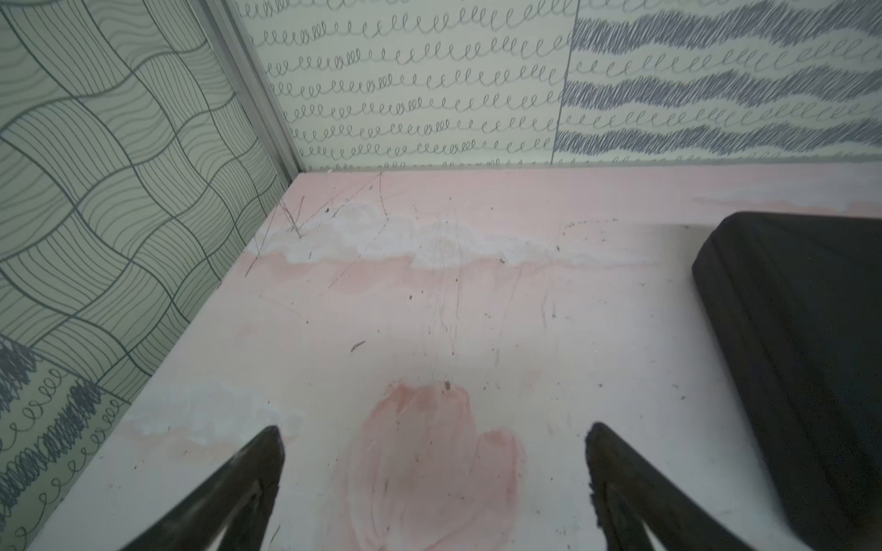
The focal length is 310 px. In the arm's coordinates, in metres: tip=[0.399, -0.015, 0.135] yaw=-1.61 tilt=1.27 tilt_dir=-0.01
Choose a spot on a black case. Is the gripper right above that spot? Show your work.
Black case: at (785, 272)
Where the gripper would land: (458, 520)
Error right in the image ≈ 0.205 m
Error up in the image ≈ 0.096 m
Image right, in the arm's axes = (cos(yaw), sin(yaw)) = (cos(-1.61), sin(-1.61)) = (-0.039, -0.999)
Image up, in the arm's axes = (-sin(yaw), cos(yaw)) = (0.999, -0.039)
Move = error right × image right + error up × image up = 0.205 × (-0.039, -0.999) + 0.096 × (0.999, -0.039) = (0.088, -0.209) m
New position = tip + move = (0.399, -0.015) + (0.088, -0.209) = (0.487, -0.224) m
Distance to move = √(0.088² + (-0.209)²) = 0.227 m
Lined up (within 0.02 m)? 0.227 ≥ 0.02, so no
